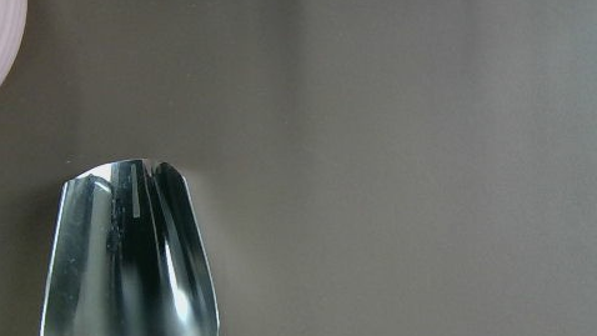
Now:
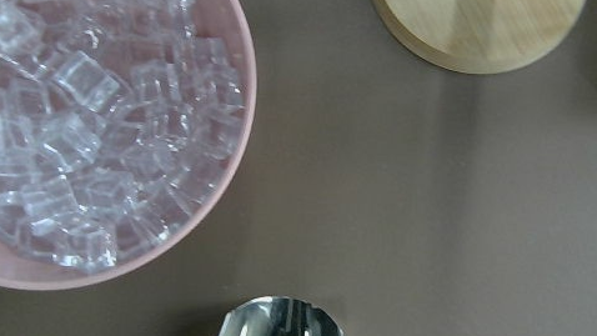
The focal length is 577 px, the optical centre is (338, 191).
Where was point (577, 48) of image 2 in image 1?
out of view
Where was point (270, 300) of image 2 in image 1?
[112, 165]
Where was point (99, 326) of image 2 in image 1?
out of view
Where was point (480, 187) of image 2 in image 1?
[312, 8]
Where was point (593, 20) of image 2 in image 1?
out of view
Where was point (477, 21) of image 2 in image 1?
out of view
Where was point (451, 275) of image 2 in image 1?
[297, 106]
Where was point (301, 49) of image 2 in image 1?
out of view
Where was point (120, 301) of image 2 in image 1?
out of view
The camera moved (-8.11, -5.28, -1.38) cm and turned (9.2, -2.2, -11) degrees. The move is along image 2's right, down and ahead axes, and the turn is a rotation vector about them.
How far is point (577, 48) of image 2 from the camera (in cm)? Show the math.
In image 1: out of view, so can't triangulate
Estimated depth ~ 40.3 cm
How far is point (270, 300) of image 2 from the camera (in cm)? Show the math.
In image 1: (112, 165)
Lens distortion: small
Corrected for the turn = (112, 165) rotated by (-9.2, 2.2, 11) degrees = (137, 217)
Shift in x = 137 - 270 = -133 px
Pixels from centre = 137 - 338 = -201 px
Depth = (focal length * move right - pixels from centre * move ahead) / shift = (577 * (-8.11) - (-201) * (-1.38)) / (-133) = (-4679.47 - 277.38) / (-133) = -4956.85 / (-133) = 37.3 cm
